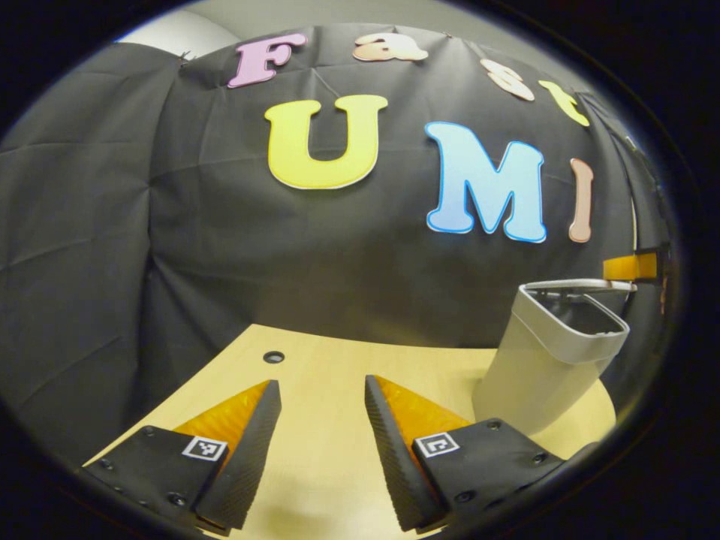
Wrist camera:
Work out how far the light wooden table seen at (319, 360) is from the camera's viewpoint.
60.1 cm

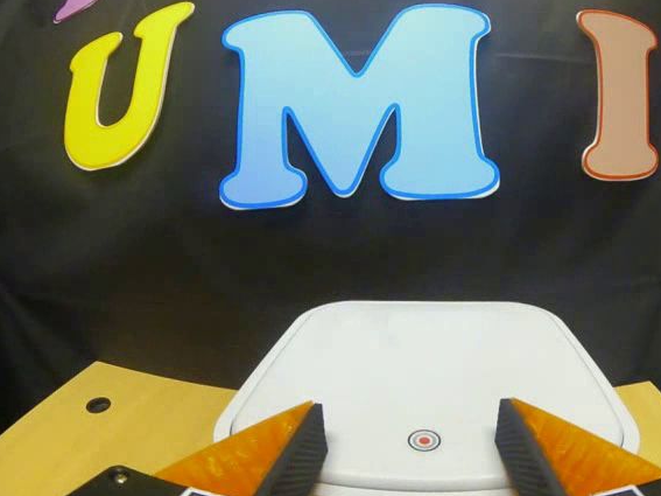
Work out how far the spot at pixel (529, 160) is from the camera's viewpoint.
39.6 cm

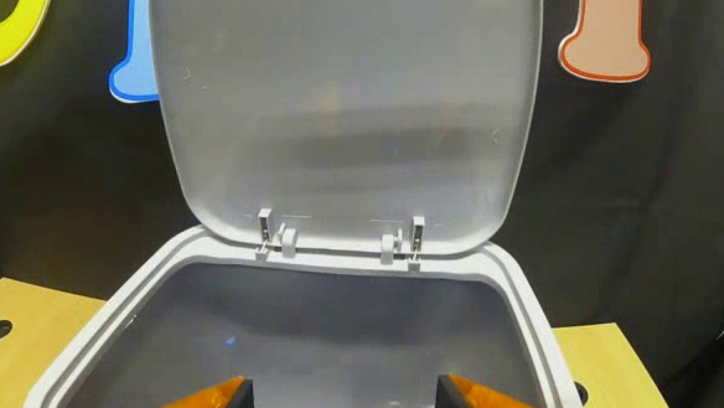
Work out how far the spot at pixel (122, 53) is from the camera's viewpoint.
33.0 cm

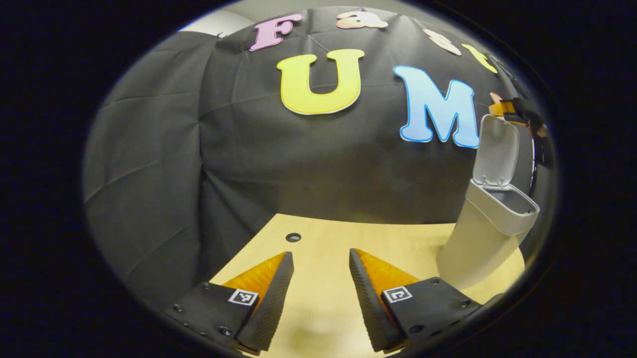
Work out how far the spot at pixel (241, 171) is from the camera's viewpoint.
67.4 cm

